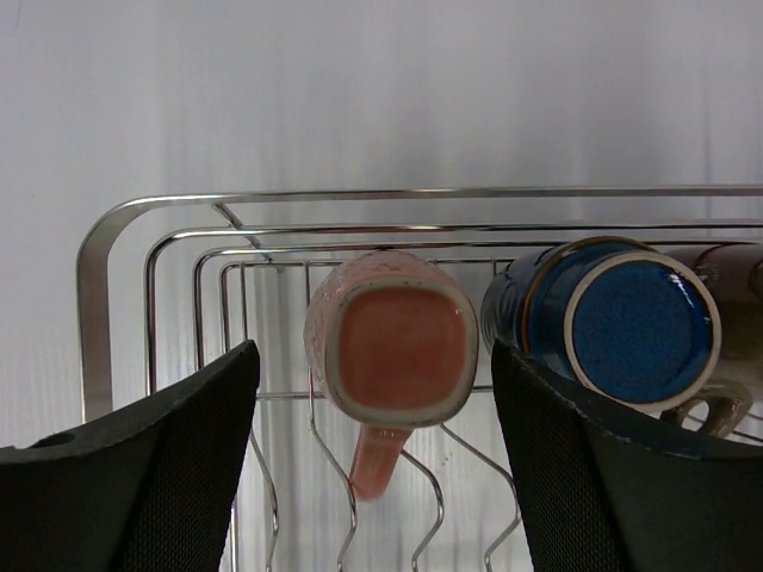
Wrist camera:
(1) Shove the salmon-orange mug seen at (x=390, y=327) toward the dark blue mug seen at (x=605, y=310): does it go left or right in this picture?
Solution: right
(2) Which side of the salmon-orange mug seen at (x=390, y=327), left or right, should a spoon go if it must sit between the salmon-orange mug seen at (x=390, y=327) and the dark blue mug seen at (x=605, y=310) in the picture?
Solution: right
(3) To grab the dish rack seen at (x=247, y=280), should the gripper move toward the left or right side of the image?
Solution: left
